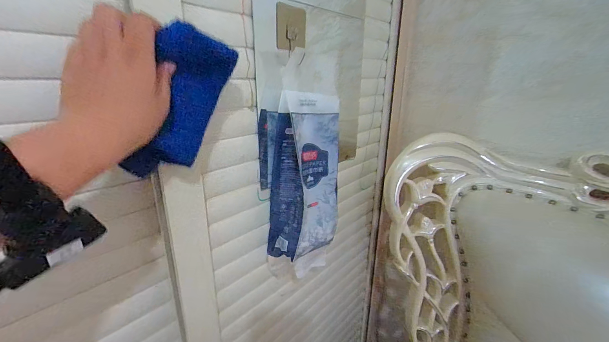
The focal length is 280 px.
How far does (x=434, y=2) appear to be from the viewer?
658 millimetres

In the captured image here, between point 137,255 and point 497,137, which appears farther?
point 497,137

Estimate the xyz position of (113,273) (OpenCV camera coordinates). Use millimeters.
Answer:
(-258, 138, 372)

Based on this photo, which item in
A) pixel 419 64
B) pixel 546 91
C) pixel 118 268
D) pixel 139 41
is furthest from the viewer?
pixel 419 64

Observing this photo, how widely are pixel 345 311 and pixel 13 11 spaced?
0.95 meters

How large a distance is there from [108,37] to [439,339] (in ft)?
2.71

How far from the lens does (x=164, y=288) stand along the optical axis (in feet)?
1.43

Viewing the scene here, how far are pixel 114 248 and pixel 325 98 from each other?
1.271ft

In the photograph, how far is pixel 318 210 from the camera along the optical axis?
20.18 inches

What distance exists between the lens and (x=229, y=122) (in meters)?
0.41

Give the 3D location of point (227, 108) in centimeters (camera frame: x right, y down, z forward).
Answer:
(-11.1, -9.1, 39.8)

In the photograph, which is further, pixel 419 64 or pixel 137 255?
pixel 419 64

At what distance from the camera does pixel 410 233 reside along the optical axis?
0.63 meters

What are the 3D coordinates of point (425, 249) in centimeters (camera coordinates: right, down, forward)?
(27.6, 18.0, 63.0)

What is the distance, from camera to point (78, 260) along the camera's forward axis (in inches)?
12.95

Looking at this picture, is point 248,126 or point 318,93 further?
point 318,93

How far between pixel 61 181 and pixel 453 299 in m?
0.75

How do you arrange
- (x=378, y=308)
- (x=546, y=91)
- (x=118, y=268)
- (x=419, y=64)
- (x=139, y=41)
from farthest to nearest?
(x=378, y=308), (x=419, y=64), (x=546, y=91), (x=118, y=268), (x=139, y=41)

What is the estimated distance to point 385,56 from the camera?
2.271ft

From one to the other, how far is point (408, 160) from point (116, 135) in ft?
1.80

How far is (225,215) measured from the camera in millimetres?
434

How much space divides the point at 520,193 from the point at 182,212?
69.4 centimetres

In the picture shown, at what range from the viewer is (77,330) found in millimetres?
355
